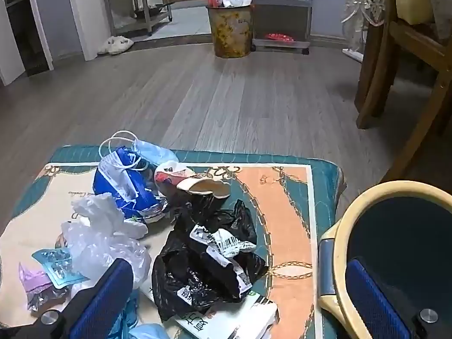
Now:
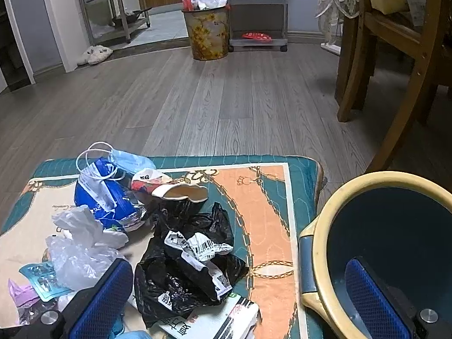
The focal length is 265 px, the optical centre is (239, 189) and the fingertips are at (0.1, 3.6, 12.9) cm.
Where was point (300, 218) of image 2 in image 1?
[320, 221]
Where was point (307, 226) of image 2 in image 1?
[328, 229]
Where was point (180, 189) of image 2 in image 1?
[205, 184]
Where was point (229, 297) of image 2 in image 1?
[248, 295]
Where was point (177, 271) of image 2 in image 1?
[199, 266]
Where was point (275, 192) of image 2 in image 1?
[297, 193]
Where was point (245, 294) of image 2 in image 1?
[264, 293]
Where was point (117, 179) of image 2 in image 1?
[139, 169]
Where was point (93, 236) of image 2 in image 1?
[113, 224]
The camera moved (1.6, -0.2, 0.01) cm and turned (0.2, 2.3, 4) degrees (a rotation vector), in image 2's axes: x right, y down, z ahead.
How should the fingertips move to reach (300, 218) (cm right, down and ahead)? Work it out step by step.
In image 1: (320, 221)
Lens distortion: too large to triangulate
Estimated depth ≈ 31.8 cm
Right of the camera = (x − centre x) × depth / focal length = (300 − 239) × 31.8 / 265 = 7.3 cm
Down from the camera = (y − centre y) × depth / focal length = (218 − 189) × 31.8 / 265 = 3.5 cm
From the fingertips = (right, down, depth) − fingertips = (7.3, 3.5, 31.8) − (0.1, 3.6, 12.9) = (7.2, -0.1, 18.9) cm
Is that point where the fingertips would close? no
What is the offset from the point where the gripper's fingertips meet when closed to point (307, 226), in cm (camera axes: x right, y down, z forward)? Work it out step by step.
In image 1: (328, 229)
Lens distortion: too large to triangulate
Estimated depth ≈ 31.0 cm
Right of the camera ≈ 8.2 cm
Down from the camera ≈ 4.4 cm
From the fingertips = (right, down, depth) − fingertips = (8.2, 4.4, 31.0) − (0.1, 3.6, 12.9) = (8.1, 0.8, 18.1) cm
Is that point where the fingertips would close? no
